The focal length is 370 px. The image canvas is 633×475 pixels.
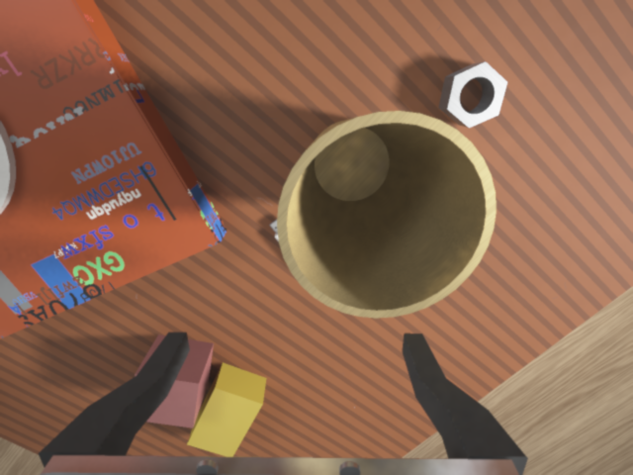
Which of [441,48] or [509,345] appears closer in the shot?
[441,48]

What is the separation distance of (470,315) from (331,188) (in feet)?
0.42

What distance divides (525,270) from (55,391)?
1.070 ft

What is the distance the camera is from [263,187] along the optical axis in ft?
0.67

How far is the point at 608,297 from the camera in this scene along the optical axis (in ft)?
0.78

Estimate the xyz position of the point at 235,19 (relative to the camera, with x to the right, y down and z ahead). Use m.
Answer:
(-0.038, -0.103, 0.173)

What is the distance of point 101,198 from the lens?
0.18 metres

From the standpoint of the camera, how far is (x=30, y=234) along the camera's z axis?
0.628 ft

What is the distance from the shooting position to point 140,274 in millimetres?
202

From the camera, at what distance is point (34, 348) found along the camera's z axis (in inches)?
9.55

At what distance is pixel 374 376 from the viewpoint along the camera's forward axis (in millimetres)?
258

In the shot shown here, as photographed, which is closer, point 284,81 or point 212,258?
point 284,81

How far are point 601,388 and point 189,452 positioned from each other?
176.0cm

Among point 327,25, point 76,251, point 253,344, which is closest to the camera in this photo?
point 327,25

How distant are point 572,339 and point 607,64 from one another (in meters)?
1.50

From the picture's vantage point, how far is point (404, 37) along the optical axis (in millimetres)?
178

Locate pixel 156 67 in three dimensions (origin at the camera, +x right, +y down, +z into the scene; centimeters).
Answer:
(-7.9, -8.3, 18.0)
